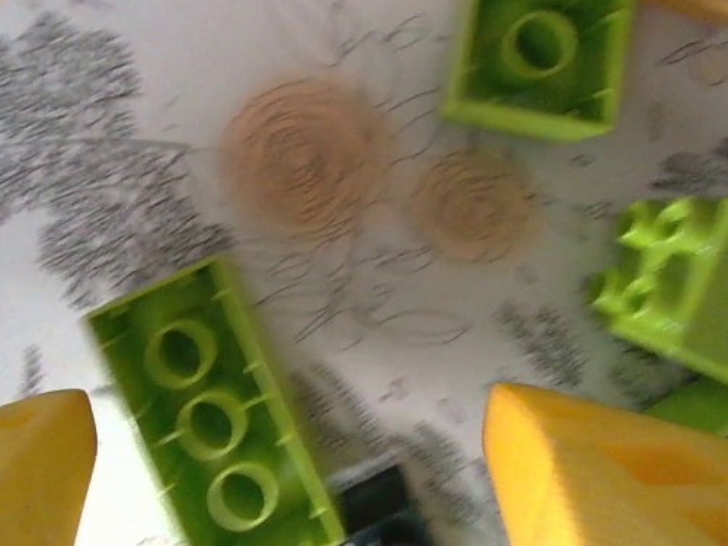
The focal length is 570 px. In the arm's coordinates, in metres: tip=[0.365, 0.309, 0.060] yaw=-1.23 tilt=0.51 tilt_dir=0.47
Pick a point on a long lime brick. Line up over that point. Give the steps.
Long lime brick: pixel (208, 431)
Spot straight below the gripper: (301, 357)
Error right in the image ≈ -0.019 m
Error up in the image ≈ -0.012 m
Image right, in the arm's axes = (cos(yaw), sin(yaw)) = (cos(-1.23), sin(-1.23)) = (0.334, -0.942)
Image up, in the arm's axes = (-sin(yaw), cos(yaw)) = (0.942, 0.334)
Move = error right × image right + error up × image up = -0.019 × (0.334, -0.942) + (-0.012) × (0.942, 0.334) = (-0.018, 0.014) m
Goal = tip + move = (0.365, 0.309) + (-0.018, 0.014) = (0.347, 0.323) m
Distance to move = √((-0.018)² + 0.014²) = 0.023 m
Lined up already (within 0.02 m)? 0.023 ≥ 0.02, so no
